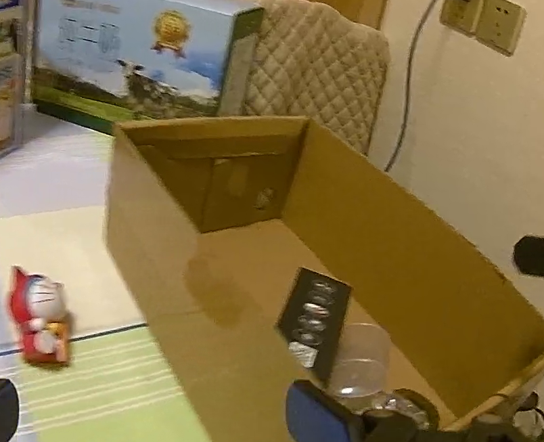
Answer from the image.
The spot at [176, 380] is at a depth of 365 millimeters.
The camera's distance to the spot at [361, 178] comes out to 475 millimeters.
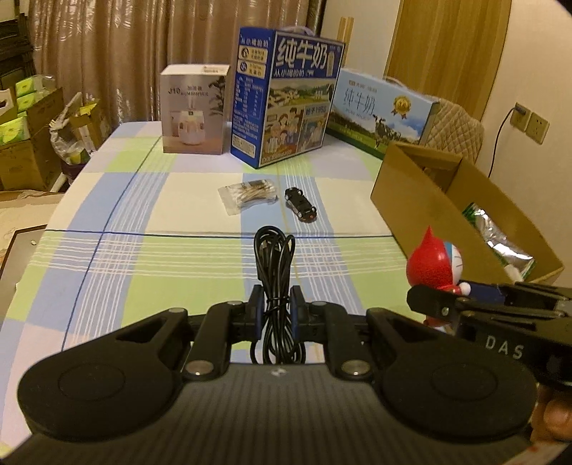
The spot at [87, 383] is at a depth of 43 millimeters.
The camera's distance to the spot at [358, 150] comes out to 691 millimeters.
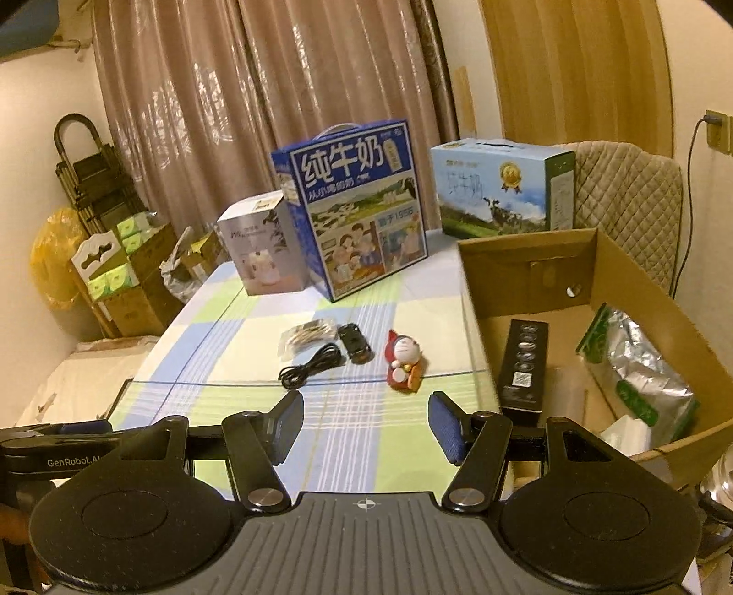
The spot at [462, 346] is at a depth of 458 millimeters.
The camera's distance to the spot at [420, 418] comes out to 379 millimeters.
